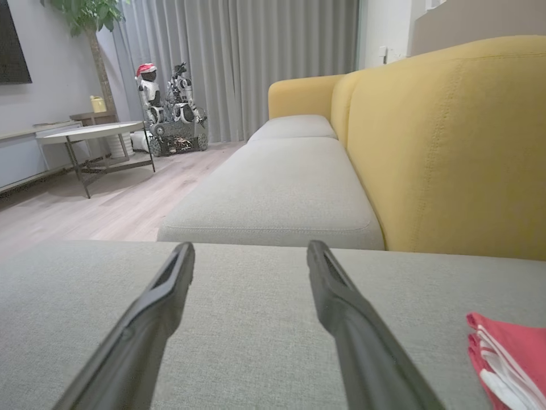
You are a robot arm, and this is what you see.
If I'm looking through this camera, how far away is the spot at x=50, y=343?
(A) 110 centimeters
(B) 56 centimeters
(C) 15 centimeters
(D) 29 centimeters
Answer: D
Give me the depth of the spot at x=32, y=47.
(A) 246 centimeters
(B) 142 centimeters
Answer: A
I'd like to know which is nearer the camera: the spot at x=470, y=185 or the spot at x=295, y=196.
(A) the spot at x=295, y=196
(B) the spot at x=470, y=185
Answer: B
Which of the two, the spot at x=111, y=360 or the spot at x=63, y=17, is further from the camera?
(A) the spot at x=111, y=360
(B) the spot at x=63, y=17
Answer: B
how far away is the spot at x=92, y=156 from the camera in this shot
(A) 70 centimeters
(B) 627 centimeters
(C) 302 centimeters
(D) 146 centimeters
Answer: C
